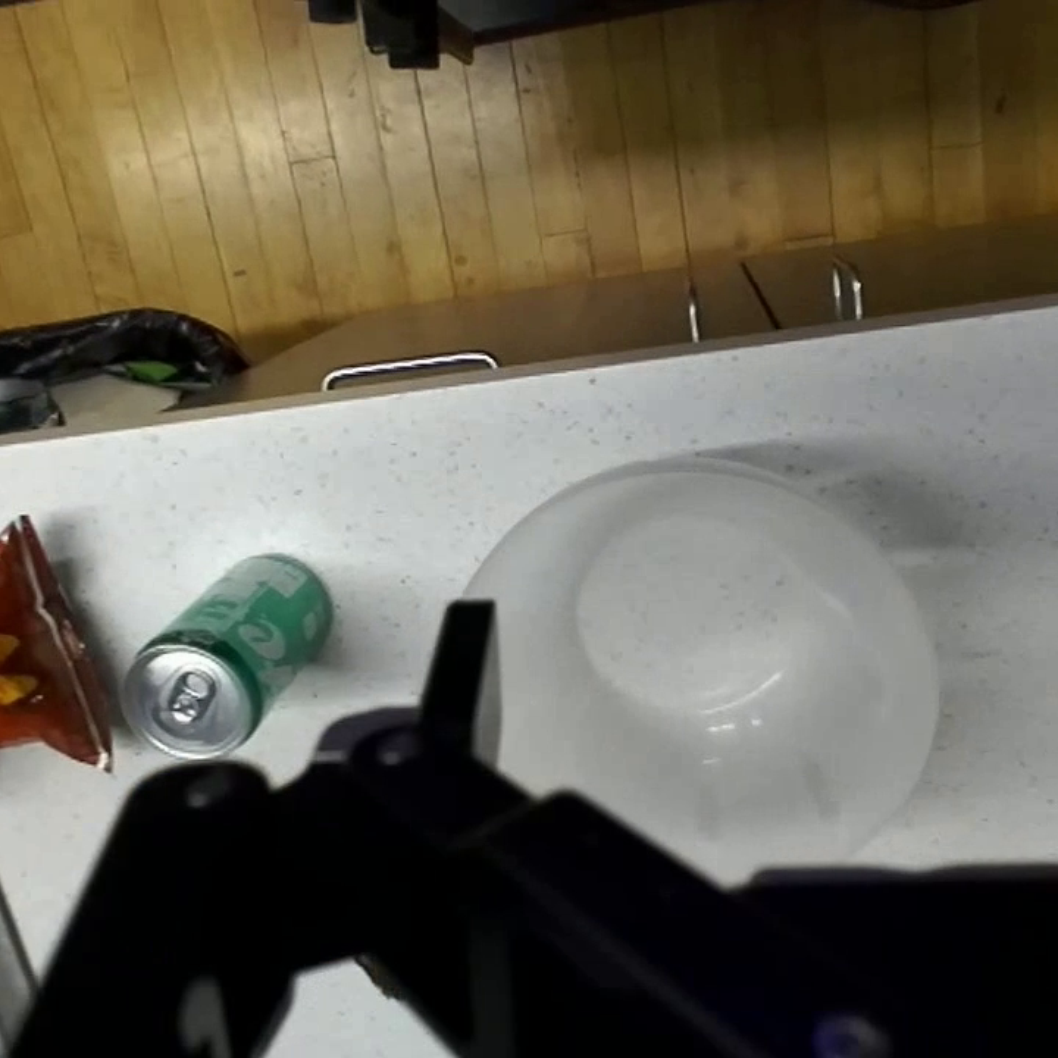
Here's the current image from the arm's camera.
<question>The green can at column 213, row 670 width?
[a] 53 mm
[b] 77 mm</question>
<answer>a</answer>
